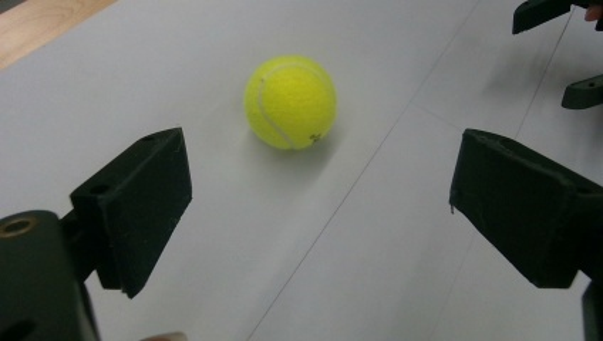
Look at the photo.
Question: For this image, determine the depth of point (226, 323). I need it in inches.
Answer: 7.2

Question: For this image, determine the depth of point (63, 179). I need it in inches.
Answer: 8.6

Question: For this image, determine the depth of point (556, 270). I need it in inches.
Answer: 2.6

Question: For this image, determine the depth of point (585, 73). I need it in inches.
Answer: 12.4

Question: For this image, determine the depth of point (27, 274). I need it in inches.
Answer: 2.0

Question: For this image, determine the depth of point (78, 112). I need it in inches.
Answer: 9.7

